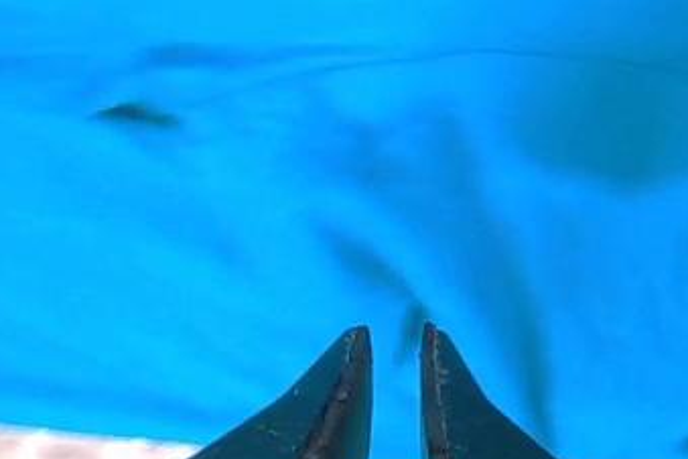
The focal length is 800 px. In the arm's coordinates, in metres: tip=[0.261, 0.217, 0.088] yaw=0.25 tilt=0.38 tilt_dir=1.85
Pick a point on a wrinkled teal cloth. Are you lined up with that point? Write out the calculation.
Wrinkled teal cloth: at (630, 76)
Where the gripper would land: (409, 188)
Gap right in the picture ≈ 0.055 m
Gap up in the picture ≈ 0.030 m
Picture right, in the arm's axes = (cos(yaw), sin(yaw)) = (cos(0.25), sin(0.25)) = (0.969, 0.247)
Picture up, in the arm's axes = (-sin(yaw), cos(yaw)) = (-0.247, 0.969)
Move = gap right × picture right + gap up × picture up = 0.055 × (0.969, 0.247) + 0.030 × (-0.247, 0.969) = (0.046, 0.043) m
Target = tip + move = (0.261, 0.217) + (0.046, 0.043) = (0.307, 0.260) m
Distance to move = √(0.046² + 0.043²) = 0.063 m
Lined up (within 0.02 m)? 0.063 ≥ 0.02, so no
